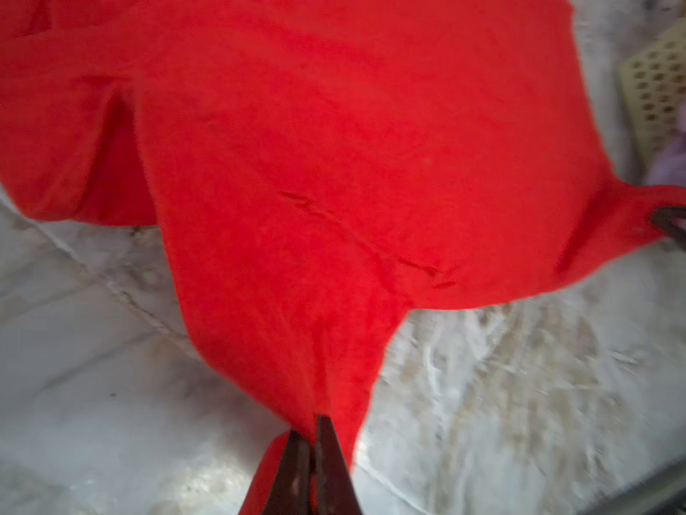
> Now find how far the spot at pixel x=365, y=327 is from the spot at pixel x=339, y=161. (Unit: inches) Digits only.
4
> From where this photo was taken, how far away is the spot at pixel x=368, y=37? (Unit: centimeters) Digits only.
25
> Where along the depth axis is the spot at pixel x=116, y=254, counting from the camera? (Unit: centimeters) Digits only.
15
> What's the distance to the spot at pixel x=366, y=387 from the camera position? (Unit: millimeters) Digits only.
196
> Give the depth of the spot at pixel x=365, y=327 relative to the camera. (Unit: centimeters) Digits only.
20
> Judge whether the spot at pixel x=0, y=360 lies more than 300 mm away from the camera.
no
